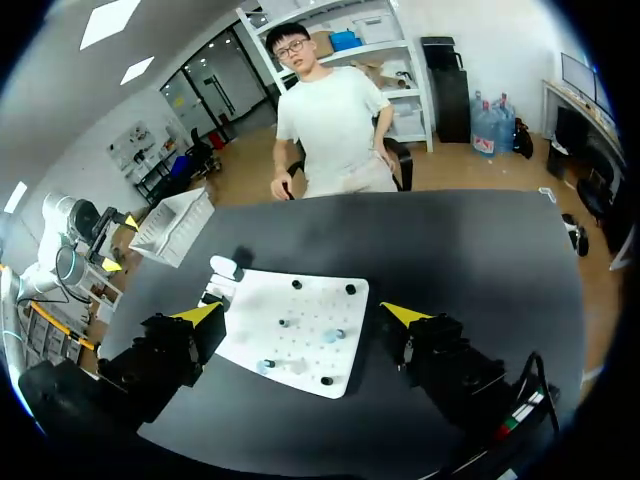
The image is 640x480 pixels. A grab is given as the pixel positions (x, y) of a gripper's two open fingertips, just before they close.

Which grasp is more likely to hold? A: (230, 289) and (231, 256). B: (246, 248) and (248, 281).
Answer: A

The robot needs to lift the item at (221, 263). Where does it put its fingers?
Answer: [[221, 283], [236, 259]]

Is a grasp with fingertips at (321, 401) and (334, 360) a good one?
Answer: Yes

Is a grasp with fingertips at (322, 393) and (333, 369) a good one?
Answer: Yes

